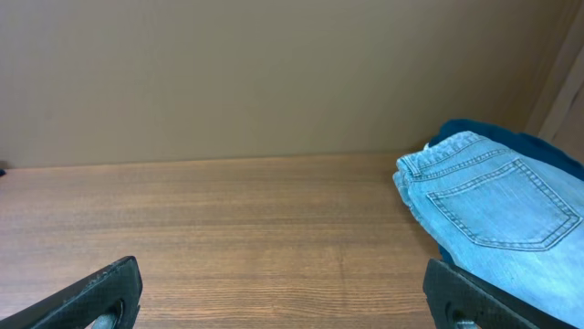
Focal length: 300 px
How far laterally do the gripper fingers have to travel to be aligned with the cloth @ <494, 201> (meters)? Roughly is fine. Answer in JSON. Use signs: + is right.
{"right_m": 0.27}

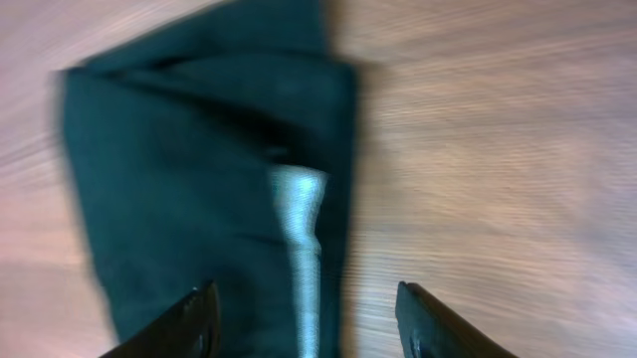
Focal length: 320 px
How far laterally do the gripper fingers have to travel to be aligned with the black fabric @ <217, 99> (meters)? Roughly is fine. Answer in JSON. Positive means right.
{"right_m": -0.07}

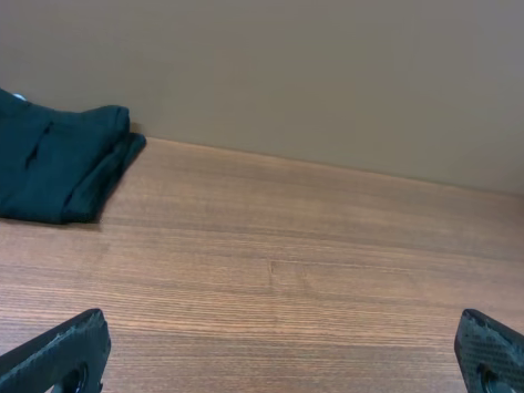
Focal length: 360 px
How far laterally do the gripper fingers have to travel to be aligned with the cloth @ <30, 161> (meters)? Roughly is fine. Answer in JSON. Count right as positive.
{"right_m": -0.29}

